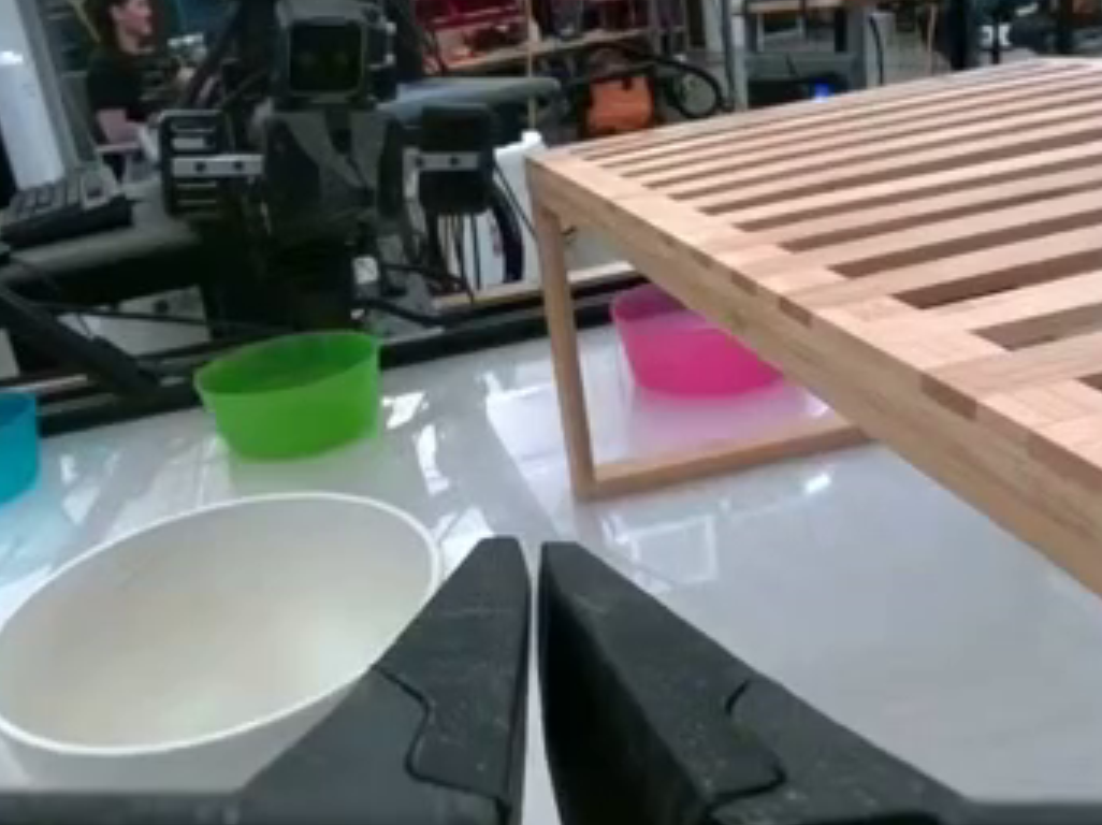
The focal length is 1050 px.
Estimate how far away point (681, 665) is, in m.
0.075
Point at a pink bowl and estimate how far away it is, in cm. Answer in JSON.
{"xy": [691, 362], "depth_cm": 64.1}
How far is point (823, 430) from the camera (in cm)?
55.8
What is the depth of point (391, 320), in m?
0.809
